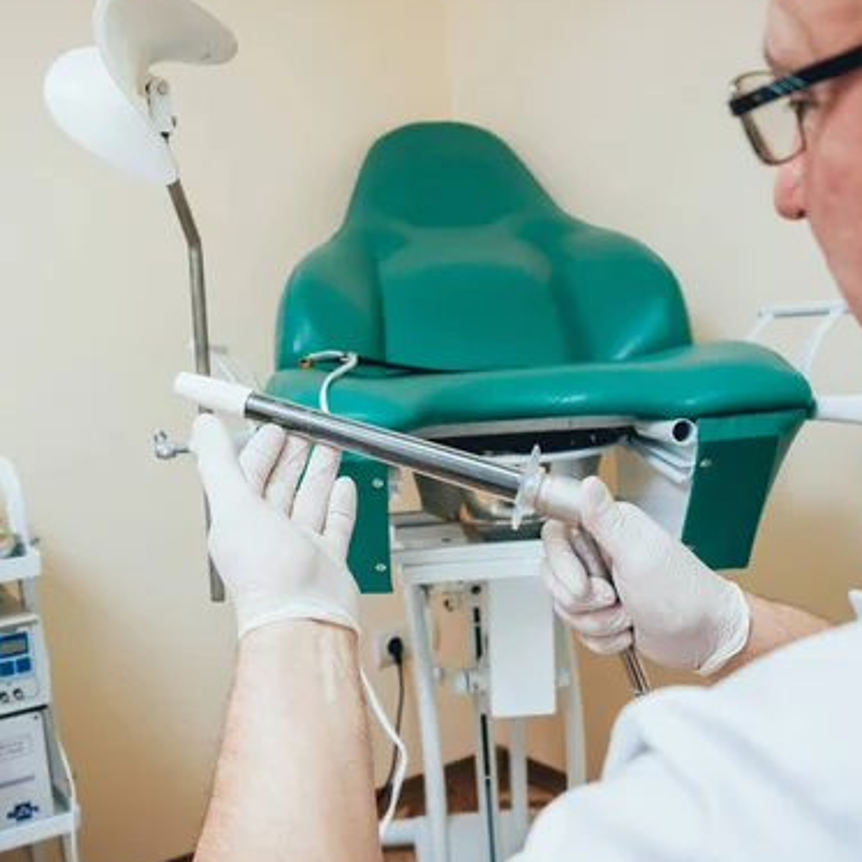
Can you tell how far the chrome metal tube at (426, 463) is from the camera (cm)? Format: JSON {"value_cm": 85.2}
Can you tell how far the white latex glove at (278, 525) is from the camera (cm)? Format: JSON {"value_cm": 86.7}
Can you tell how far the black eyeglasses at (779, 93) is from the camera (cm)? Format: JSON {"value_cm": 64.4}
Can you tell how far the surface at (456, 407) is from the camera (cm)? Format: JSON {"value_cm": 108.0}
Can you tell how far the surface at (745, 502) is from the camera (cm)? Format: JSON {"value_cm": 112.8}
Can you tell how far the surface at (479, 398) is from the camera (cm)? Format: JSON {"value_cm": 108.9}
